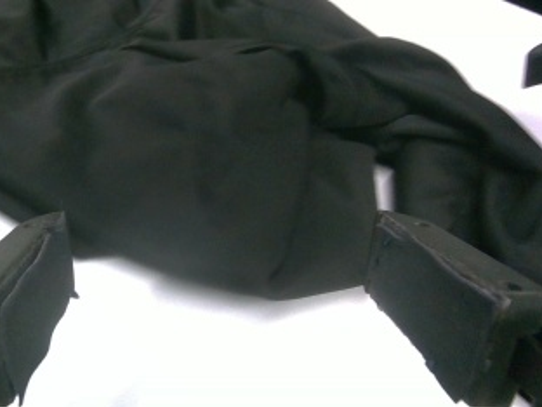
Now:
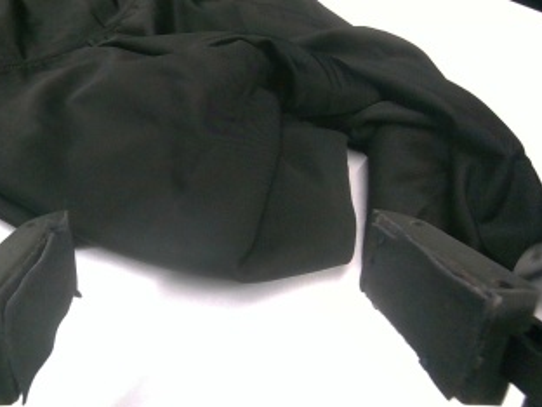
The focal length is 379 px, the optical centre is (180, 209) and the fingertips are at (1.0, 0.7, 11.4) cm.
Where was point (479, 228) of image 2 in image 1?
[509, 247]
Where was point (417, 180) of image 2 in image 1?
[445, 197]
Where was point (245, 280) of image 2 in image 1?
[274, 298]
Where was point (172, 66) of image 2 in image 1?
[199, 73]
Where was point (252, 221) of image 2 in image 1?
[282, 237]
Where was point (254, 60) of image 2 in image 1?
[285, 69]
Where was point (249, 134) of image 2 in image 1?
[278, 146]
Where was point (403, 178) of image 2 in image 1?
[431, 195]
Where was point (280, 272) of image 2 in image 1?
[309, 289]
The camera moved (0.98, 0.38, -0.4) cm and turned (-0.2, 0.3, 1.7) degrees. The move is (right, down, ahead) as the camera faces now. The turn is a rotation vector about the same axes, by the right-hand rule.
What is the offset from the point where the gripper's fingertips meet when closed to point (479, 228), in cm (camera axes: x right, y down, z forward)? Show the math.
Same point in image 1: (509, 247)
Lens distortion: small
Without the rotation = (509, 247) rotated by (0.2, -0.3, -1.7) degrees = (506, 236)
Disparity in x = 506 - 479 = 27 px
Pixels from centre = 506 - 180 = 326 px
Depth = (focal length · move right - pixels from centre · move ahead) / disparity = (379 · 0.98 - 326 · (-0.4)) / 27 = (371.42 - (-130.4)) / 27 = 501.82 / 27 = 18.6 cm
Right of the camera = (x - centre x) · depth / focal length = (479 - 180) · 18.6 / 379 = 14.7 cm
Down from the camera = (y - centre y) · depth / focal length = (228 - 209) · 18.6 / 379 = 0.9 cm
Offset = (right, down, depth) - fingertips = (14.7, 0.9, 18.6) - (1.0, 0.7, 11.4) = (13.7, 0.2, 7.2) cm
Is that point where the fingertips would close? no
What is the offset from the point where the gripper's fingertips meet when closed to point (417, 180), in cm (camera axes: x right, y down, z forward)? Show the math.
Same point in image 1: (445, 197)
Lens distortion: small
Without the rotation = (445, 197) rotated by (0.2, -0.3, -1.7) degrees = (442, 188)
Disparity in x = 442 - 417 = 25 px
Pixels from centre = 442 - 180 = 262 px
Depth = (focal length · move right - pixels from centre · move ahead) / disparity = (379 · 0.98 - 262 · (-0.4)) / 25 = (371.42 - (-104.8)) / 25 = 476.22 / 25 = 19.0 cm
Right of the camera = (x - centre x) · depth / focal length = (417 - 180) · 19.0 / 379 = 11.9 cm
Down from the camera = (y - centre y) · depth / focal length = (180 - 209) · 19.0 / 379 = -1.5 cm
Offset = (right, down, depth) - fingertips = (11.9, -1.5, 19.0) - (1.0, 0.7, 11.4) = (10.9, -2.2, 7.6) cm
Is that point where the fingertips would close? no
